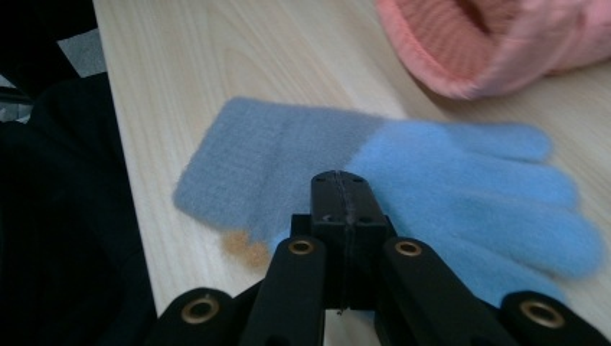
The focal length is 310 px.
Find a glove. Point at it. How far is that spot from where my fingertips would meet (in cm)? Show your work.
Where the fingertips would meet: pixel (329, 197), depth ~ 11.2 cm
Glove: pixel (471, 196), depth ~ 10.3 cm
Forward = object depth - fingertip depth = 10.3 - 11.2 = -0.9 cm
Right of the fingertips ~ 4.7 cm
Down from the fingertips ~ -0.1 cm
Total distance = sqrt(forward**2 + right**2 + down**2) = sqrt((-0.9)**2 + 4.7**2 + (-0.1)**2) = 4.8 cm
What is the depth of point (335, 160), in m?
0.126
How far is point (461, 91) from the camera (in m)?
0.103
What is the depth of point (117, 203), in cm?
23.0
